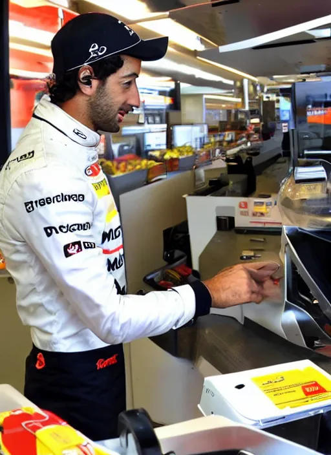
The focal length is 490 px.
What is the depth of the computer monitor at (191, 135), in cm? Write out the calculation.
Endpoints: (171, 136), (208, 136)
Actual span ≈ 30.4 cm
Apparent span = 208 − 171 = 37 px
Depth = focal length × actual span / apparent span = 490 × 30.4 / 37 = 402.6 cm
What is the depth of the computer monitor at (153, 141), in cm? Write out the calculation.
Endpoints: (143, 141), (166, 141)
Actual span ≈ 16.7 cm
Apparent span = 166 − 143 = 23 px
Depth = focal length × actual span / apparent span = 490 × 16.7 / 23 = 355.8 cm
